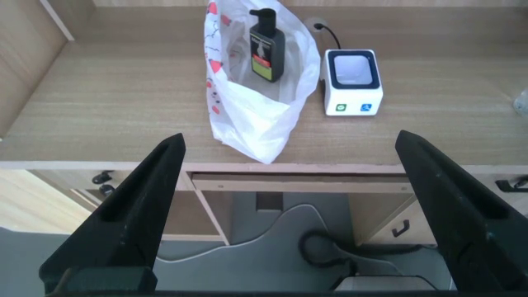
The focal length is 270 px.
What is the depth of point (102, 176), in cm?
49.2
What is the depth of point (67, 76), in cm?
56.0
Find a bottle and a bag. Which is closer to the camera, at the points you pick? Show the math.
Bottle: at (266, 36), depth ≈ 46.8 cm
Bag: at (256, 106), depth ≈ 35.9 cm
Comparison: 35.9 < 46.8
Closer: bag
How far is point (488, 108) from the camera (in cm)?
51.0
